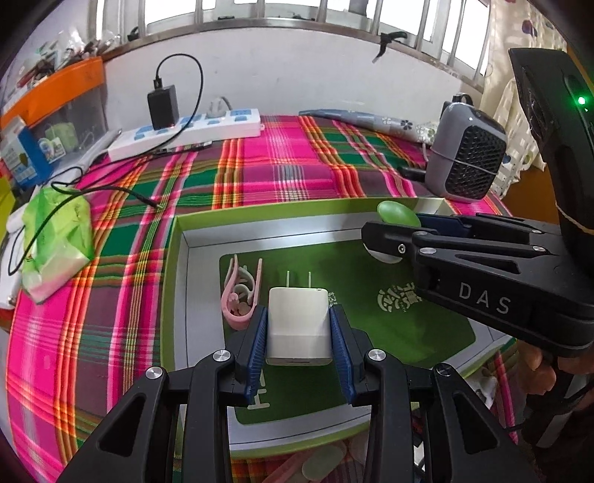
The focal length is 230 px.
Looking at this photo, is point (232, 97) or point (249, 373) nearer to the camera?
point (249, 373)

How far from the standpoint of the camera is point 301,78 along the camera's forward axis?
0.424 m

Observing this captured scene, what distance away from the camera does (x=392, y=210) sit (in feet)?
0.461

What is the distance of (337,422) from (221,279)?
120mm

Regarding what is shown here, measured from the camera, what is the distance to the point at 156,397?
0.169 feet

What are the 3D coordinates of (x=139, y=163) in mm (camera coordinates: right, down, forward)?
(-222, -127, 252)

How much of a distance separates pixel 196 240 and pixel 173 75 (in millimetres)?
480

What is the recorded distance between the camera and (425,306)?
6.02 inches

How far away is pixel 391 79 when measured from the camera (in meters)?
0.435

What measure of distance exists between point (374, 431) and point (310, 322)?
0.223 feet

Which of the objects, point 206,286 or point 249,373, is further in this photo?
point 206,286

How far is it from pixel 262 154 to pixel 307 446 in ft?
0.959

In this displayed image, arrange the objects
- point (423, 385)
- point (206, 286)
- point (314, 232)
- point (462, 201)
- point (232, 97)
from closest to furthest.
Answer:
point (423, 385) → point (206, 286) → point (314, 232) → point (462, 201) → point (232, 97)

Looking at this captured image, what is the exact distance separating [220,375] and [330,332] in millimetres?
60

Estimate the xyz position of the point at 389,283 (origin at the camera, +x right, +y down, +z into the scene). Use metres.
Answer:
(0.072, 0.024, 0.163)

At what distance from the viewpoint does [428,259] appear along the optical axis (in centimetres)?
7.2

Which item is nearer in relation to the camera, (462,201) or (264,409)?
(264,409)

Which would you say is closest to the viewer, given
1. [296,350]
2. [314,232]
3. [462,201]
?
[296,350]

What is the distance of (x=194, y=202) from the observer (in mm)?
201

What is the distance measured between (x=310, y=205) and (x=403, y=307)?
0.102 meters

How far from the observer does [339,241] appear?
0.604 ft

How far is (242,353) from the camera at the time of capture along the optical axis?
8.0cm

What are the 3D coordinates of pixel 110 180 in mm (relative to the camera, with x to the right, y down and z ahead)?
(-257, -100, 228)
